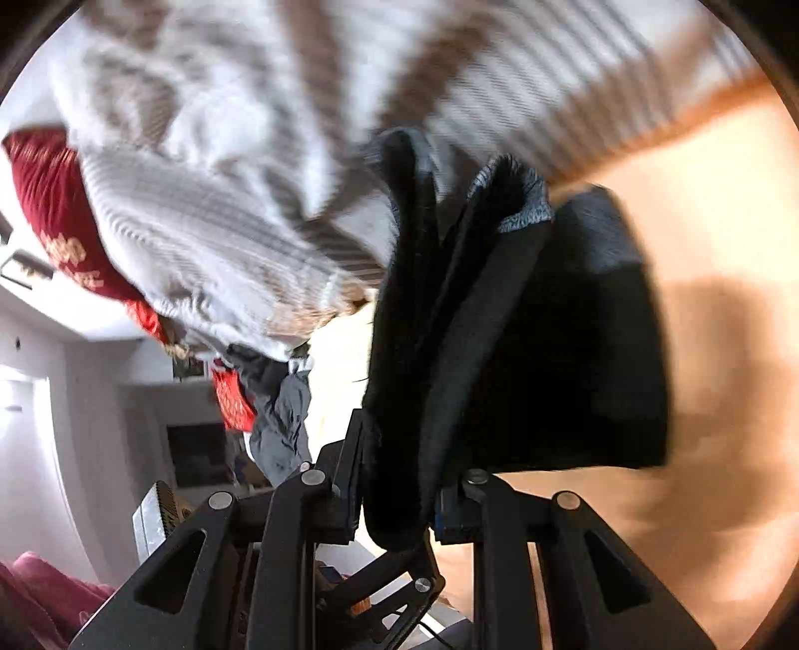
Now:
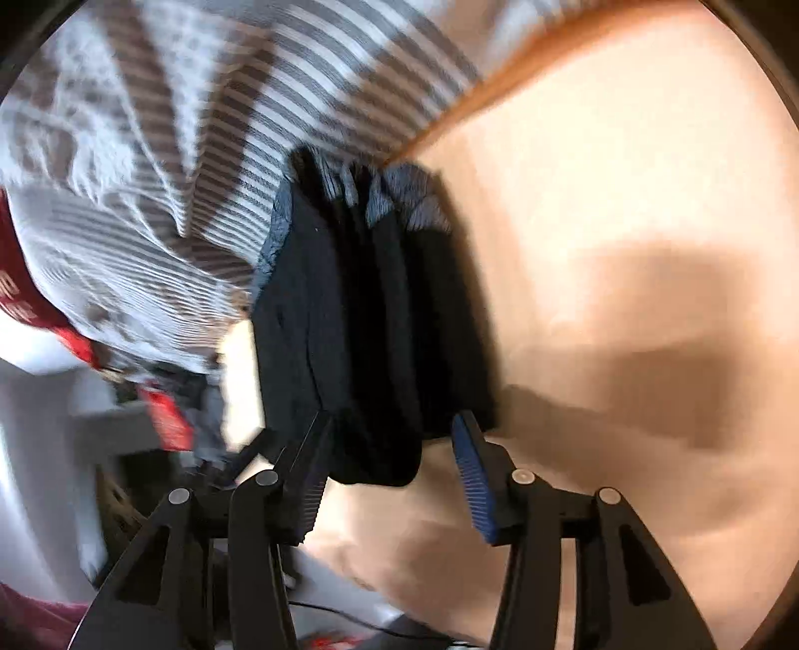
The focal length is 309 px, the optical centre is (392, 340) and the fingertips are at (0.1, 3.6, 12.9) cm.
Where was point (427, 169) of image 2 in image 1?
[615, 197]
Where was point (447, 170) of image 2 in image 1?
[630, 200]
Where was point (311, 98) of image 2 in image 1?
[524, 95]
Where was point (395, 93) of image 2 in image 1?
[603, 113]
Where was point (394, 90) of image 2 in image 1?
[603, 110]
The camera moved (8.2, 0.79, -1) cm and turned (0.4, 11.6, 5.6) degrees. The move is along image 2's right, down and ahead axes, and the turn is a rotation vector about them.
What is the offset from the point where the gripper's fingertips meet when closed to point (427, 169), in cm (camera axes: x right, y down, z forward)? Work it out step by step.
In image 1: (615, 197)
Lens distortion: too large to triangulate
Depth ≈ 16.2 cm
Right of the camera ≈ 2.1 cm
Down from the camera ≈ -10.1 cm
From the fingertips = (right, down, depth) - fingertips = (2.1, -10.1, 16.2) - (0.1, 3.6, 12.9) = (2.0, -13.7, 3.3) cm
Would the fingertips close on that exact spot? no
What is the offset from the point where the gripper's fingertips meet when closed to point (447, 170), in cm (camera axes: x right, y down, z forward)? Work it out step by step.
In image 1: (630, 200)
Lens distortion: too large to triangulate
Depth ≈ 15.1 cm
Right of the camera ≈ 3.1 cm
Down from the camera ≈ -9.4 cm
From the fingertips = (right, down, depth) - fingertips = (3.1, -9.4, 15.1) - (0.1, 3.6, 12.9) = (3.0, -13.0, 2.2) cm
Would the fingertips close on that exact spot? no
